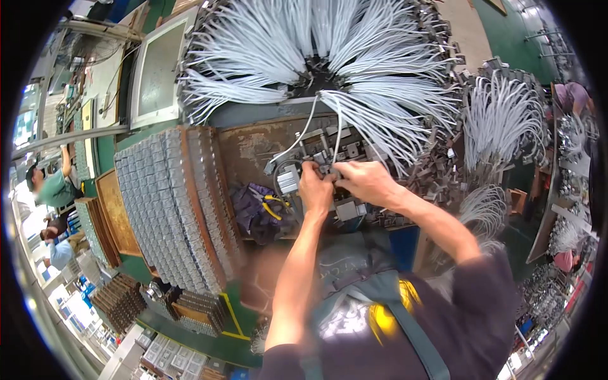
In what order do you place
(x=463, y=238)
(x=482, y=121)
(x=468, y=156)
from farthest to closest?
(x=468, y=156)
(x=482, y=121)
(x=463, y=238)

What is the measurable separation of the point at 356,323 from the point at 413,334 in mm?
104

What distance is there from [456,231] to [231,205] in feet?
2.117

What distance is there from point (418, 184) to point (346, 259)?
1.163ft

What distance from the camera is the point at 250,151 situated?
0.598m

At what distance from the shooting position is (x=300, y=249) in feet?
1.304

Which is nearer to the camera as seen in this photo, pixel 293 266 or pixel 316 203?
pixel 293 266

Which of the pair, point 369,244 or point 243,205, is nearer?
point 369,244

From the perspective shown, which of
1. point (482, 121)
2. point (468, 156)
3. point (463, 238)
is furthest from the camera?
point (468, 156)

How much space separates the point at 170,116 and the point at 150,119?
177mm

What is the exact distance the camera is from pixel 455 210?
61.5cm

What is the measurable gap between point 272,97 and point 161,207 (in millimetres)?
431

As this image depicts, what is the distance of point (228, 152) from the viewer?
59.7 cm

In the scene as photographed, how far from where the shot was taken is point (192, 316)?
1516mm

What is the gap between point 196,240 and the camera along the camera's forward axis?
1.440 ft

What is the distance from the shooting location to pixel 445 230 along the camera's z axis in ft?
1.055

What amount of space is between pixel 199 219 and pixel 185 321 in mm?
2100

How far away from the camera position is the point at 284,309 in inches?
12.52

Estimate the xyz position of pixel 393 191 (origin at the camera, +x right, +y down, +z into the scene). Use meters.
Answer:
(0.167, 0.006, 0.360)

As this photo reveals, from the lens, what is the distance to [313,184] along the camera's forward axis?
0.445 m

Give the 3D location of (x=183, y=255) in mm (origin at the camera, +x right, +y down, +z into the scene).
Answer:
(-349, 188, 440)

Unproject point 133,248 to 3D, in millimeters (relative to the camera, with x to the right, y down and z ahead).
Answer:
(-1025, 352, 750)
